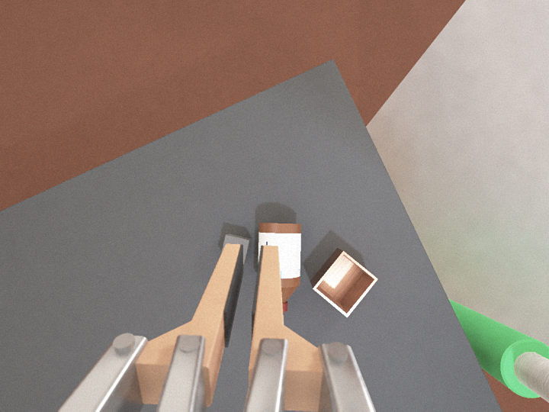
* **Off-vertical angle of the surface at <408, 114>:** 0 degrees
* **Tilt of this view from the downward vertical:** 4 degrees
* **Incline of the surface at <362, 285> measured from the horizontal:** 90 degrees
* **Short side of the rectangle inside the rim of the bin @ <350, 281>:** 58 millimeters
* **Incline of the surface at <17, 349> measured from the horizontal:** 0 degrees
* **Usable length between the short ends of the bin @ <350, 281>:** 66 millimeters
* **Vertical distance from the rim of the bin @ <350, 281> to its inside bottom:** 59 millimeters
